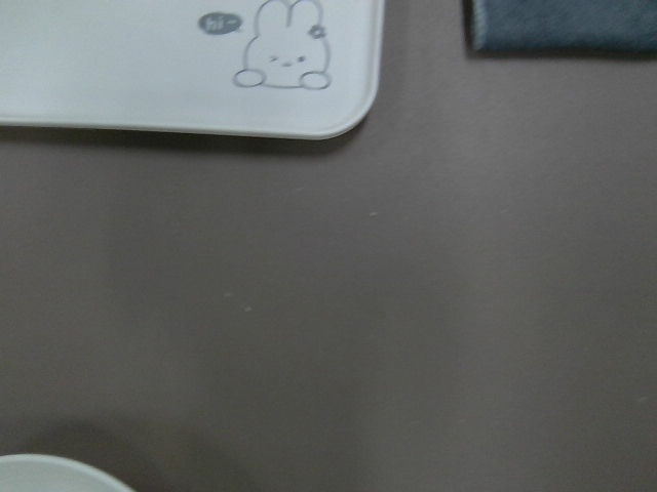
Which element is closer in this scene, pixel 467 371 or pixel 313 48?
pixel 467 371

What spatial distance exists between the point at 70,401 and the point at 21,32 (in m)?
0.239

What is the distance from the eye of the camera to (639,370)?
0.828ft

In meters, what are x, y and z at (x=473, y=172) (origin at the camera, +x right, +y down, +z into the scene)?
(0.084, -0.042, 0.279)

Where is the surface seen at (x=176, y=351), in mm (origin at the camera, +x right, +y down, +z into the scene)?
(-87, 60, 268)

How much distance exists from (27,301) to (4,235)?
0.045m

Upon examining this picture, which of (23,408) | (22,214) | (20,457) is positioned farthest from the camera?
(22,214)

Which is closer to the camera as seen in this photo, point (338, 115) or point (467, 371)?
point (467, 371)

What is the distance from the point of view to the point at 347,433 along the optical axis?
0.835 feet

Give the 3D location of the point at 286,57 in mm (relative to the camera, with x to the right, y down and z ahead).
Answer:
(-27, -116, 294)

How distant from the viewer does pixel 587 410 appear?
25.0 centimetres

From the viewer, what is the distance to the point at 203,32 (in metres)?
0.301

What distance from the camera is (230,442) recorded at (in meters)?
0.257

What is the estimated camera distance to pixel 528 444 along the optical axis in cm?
24.8

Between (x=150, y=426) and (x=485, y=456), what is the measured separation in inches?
7.10

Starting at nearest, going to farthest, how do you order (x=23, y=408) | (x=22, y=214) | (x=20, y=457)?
(x=20, y=457), (x=23, y=408), (x=22, y=214)

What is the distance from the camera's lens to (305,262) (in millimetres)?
274

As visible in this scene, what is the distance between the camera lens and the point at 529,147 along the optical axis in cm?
28.0

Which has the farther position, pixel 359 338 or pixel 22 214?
pixel 22 214

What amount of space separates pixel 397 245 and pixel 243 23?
17.2 cm

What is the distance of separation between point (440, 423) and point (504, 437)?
0.034 meters

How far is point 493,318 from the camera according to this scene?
10.32 inches

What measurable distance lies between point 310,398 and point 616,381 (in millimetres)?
164
